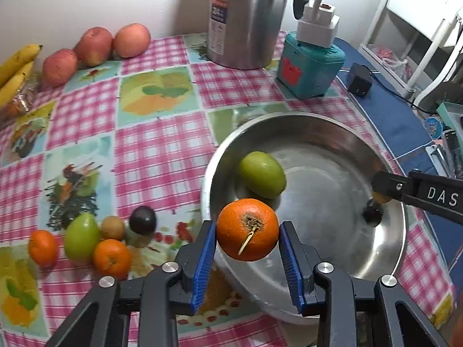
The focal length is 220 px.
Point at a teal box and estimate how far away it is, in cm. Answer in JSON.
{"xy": [308, 67], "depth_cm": 27.1}
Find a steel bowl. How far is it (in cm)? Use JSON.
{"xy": [330, 166], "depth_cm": 26.4}
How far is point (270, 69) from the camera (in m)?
0.359
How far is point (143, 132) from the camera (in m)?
0.252
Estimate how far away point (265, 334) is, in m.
0.158
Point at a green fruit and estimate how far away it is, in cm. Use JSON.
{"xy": [259, 171], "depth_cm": 20.7}
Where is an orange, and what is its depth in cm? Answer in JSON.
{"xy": [244, 217], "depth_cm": 11.1}
